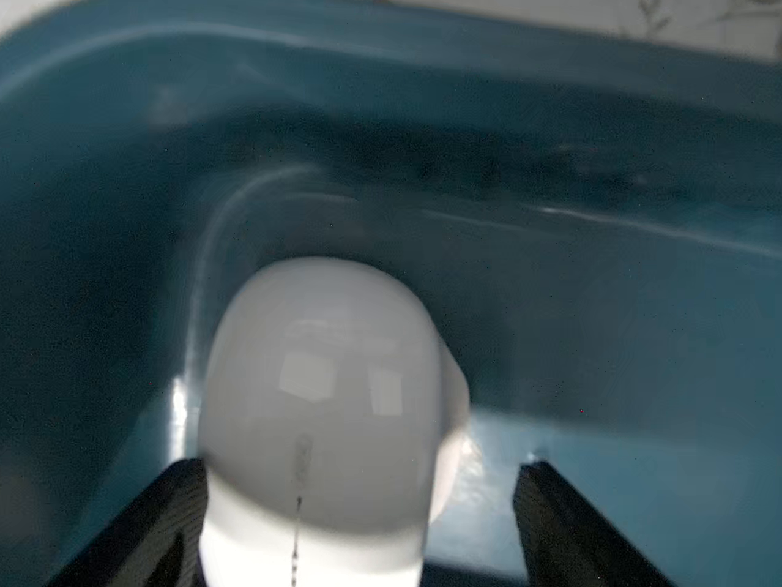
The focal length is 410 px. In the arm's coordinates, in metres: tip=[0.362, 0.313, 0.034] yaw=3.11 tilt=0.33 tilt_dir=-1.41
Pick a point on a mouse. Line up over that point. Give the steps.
Mouse: at (322, 391)
Where the gripper would land: (369, 483)
Offset right in the picture ≈ -0.010 m
Offset up in the picture ≈ 0.024 m
Picture right, in the arm's axes = (cos(yaw), sin(yaw)) = (cos(3.11), sin(3.11)) = (-1.000, 0.032)
Picture up, in the arm's axes = (-sin(yaw), cos(yaw)) = (-0.032, -1.000)
Move = offset right × picture right + offset up × picture up = -0.010 × (-1.000, 0.032) + 0.024 × (-0.032, -1.000) = (0.009, -0.024) m
New position = tip + move = (0.362, 0.313) + (0.009, -0.024) = (0.371, 0.289) m
Length of the move = √(0.009² + (-0.024)²) = 0.026 m
Lined up before moving (within 0.02 m)? 0.026 ≥ 0.02, so no
